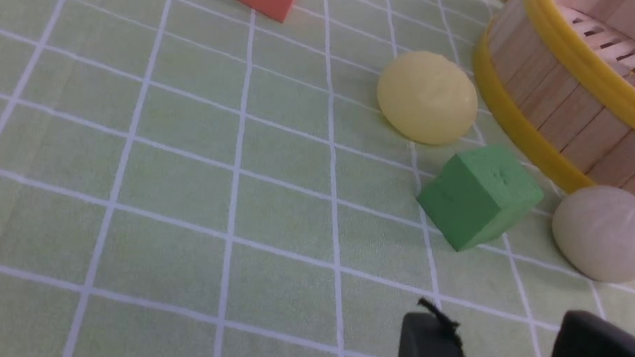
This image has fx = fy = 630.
If the goal is to get the green cube seen at (484, 192) nearer the photo's vertical midline, should I tap its right or left side? right
Which of the green cube seen at (484, 192) or the yellow bun seen at (424, 89) has the larger y coordinate if y increases downward in the image? the green cube
